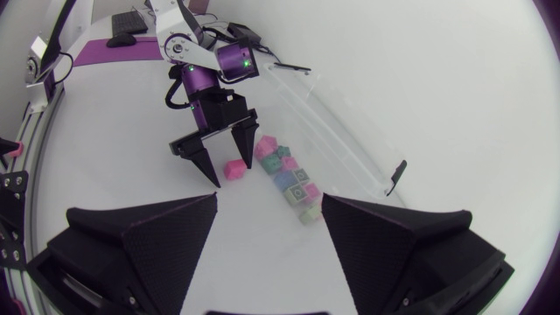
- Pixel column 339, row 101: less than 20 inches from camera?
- Nope.
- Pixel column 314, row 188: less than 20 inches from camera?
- Yep.
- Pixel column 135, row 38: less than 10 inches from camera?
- Nope.
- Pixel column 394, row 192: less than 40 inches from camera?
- Yep.
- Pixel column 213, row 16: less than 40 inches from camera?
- Nope.
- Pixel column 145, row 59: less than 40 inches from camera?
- Yep.
